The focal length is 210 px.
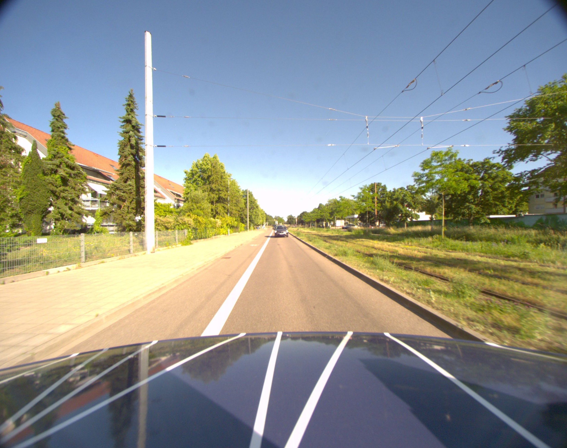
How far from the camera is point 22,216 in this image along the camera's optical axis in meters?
13.5

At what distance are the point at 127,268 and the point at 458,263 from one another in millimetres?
13025

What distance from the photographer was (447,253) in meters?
10.9

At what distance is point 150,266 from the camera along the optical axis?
831 centimetres

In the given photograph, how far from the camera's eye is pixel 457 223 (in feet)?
99.3

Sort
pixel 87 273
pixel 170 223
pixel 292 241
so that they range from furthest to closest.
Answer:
pixel 292 241
pixel 170 223
pixel 87 273

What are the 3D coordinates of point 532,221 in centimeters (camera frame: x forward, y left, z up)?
(2437, -2862, 21)

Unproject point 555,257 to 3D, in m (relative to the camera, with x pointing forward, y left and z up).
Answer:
(8.43, -10.81, -1.33)

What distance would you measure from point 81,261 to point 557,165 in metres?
26.3

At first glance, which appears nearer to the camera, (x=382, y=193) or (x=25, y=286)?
(x=25, y=286)

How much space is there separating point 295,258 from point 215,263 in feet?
12.9

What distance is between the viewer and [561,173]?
43.1 feet

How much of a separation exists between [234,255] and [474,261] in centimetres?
1132

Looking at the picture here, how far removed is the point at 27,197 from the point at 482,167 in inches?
1787

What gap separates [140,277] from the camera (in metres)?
6.61

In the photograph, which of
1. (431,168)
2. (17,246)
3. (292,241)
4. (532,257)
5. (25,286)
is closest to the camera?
(25,286)

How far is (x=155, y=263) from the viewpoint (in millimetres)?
8923

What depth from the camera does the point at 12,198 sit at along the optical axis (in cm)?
1383

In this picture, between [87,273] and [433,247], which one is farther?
[433,247]

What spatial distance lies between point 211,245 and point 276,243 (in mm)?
5830

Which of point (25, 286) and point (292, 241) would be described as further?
point (292, 241)

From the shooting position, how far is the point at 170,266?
8.33 metres

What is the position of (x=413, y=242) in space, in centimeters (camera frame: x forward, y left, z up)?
(1506, -935, -131)
